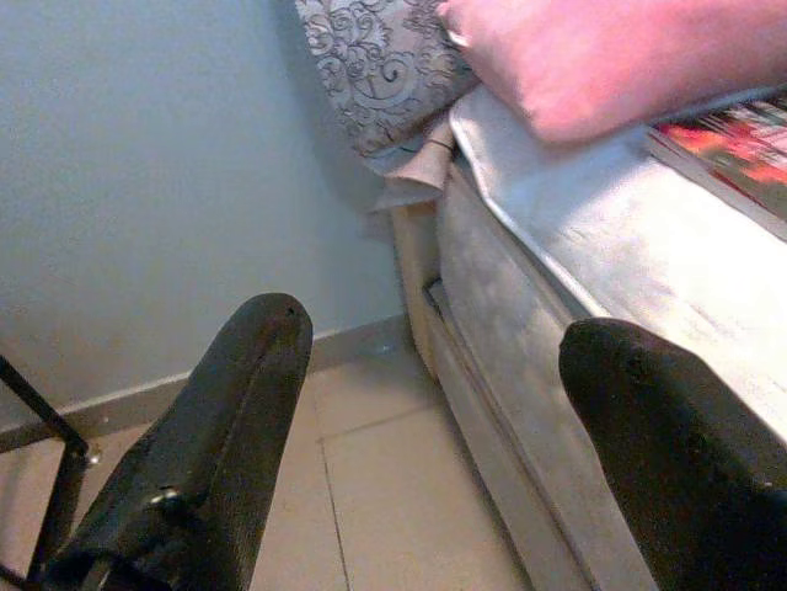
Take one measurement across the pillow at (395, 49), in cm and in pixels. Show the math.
True span ≈ 14.1 cm
Edge pixels: (323, 83), (441, 28)
Apparent span = √((441 - 323)² + (83 - 28)²) = 130 px
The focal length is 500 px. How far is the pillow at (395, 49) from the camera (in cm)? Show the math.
Depth = focal length × true span / apparent span = 500 × 14.1 / 130 = 54.2 cm
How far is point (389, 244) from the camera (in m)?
0.917
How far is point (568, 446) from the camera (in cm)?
40.4
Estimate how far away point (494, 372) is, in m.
0.552
